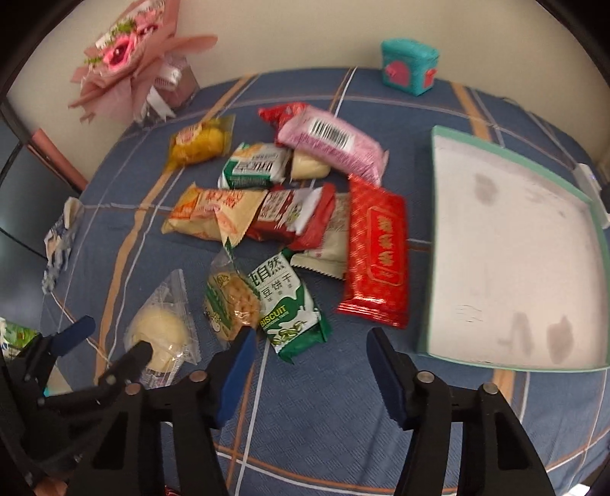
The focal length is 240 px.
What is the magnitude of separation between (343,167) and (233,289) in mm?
138

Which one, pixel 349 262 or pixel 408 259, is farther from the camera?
pixel 408 259

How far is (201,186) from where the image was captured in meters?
0.252

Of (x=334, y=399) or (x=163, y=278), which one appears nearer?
(x=334, y=399)

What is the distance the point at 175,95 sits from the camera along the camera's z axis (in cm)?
34.1

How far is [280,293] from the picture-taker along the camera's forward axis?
162 millimetres

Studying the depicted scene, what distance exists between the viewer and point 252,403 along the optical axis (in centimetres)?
15.8

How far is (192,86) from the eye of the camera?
38.0cm

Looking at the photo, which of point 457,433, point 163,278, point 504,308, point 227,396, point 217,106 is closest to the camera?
point 227,396

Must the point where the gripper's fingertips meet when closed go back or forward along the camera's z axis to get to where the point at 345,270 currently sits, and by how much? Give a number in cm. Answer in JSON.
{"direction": "forward", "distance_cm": 4.4}

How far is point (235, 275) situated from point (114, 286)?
220mm

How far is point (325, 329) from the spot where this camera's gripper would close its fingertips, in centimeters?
3.2

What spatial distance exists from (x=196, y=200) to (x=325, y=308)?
157 millimetres

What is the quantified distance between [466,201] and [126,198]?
1.541ft

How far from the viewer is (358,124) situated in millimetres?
244

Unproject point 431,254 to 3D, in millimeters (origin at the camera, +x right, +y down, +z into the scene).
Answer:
(102, -12, 176)

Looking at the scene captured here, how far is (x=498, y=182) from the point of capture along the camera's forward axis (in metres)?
0.186

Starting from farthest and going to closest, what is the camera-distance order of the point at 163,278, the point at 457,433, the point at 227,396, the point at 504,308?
the point at 163,278 > the point at 504,308 > the point at 457,433 > the point at 227,396

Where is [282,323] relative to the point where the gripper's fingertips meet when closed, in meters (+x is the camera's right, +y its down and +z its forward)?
(-0.019, 0.000, 0.024)

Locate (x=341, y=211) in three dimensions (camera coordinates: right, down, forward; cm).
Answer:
(2.6, -4.7, 18.7)

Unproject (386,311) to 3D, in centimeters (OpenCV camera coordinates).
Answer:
(5.3, 2.9, 15.4)

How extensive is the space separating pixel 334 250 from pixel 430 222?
9.5 centimetres

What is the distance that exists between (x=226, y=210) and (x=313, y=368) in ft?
0.481

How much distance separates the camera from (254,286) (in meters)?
0.169

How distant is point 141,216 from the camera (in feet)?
0.848

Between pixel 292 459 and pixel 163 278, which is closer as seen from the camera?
pixel 292 459

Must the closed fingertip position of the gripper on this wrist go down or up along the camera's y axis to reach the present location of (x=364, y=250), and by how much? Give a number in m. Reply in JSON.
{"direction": "up", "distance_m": 0.049}
